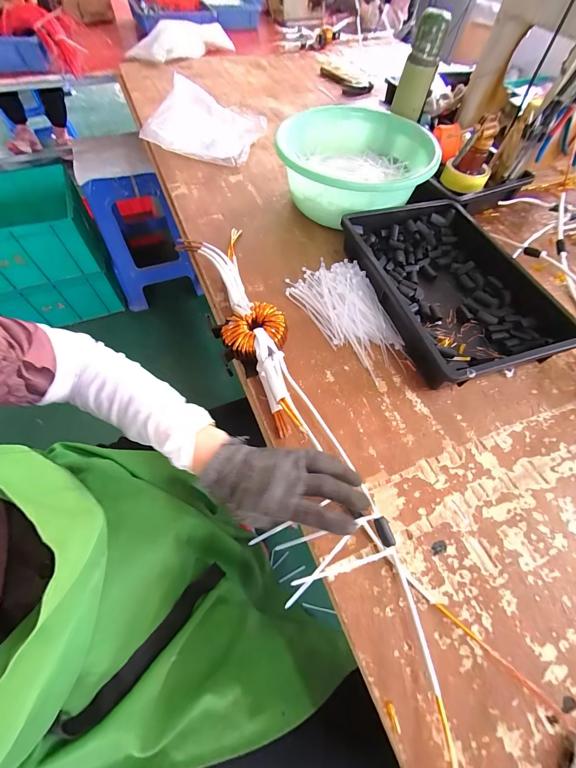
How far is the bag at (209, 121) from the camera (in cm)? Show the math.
Edges: (153, 112), (246, 161)
Actual size ≈ 25.3 cm
Size in the image = sqrt((246 - 153)^2 + (161 - 112)^2) = 105 px
Focal length ≈ 300 px
Depth = focal length * actual size / size in the image = 300 * 25.3 / 105 = 72.3 cm
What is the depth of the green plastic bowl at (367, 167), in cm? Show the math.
Edges: (275, 150), (440, 150)
Actual size ≈ 34.0 cm
Size in the image = 440 - 275 = 165 px
Depth = focal length * actual size / size in the image = 300 * 34.0 / 165 = 61.8 cm
